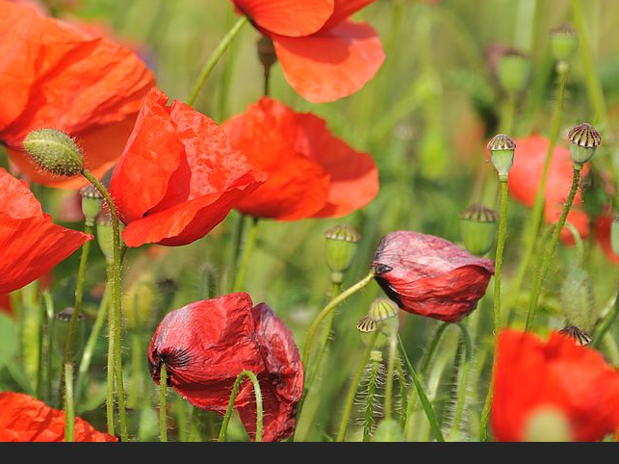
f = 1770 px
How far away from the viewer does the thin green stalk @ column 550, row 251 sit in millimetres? 547 mm.
